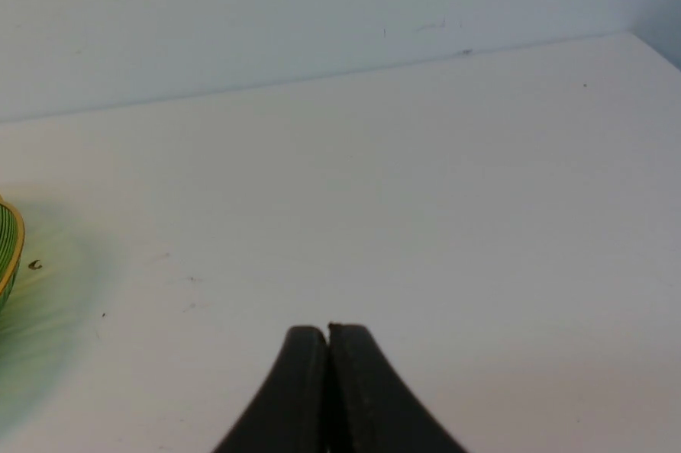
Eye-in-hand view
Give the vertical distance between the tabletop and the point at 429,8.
around 0.044 m
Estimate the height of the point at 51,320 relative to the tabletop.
around 0.000 m
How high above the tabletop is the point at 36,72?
around 0.038 m
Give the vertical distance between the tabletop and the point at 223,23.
around 0.056 m
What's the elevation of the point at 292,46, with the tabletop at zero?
around 0.030 m
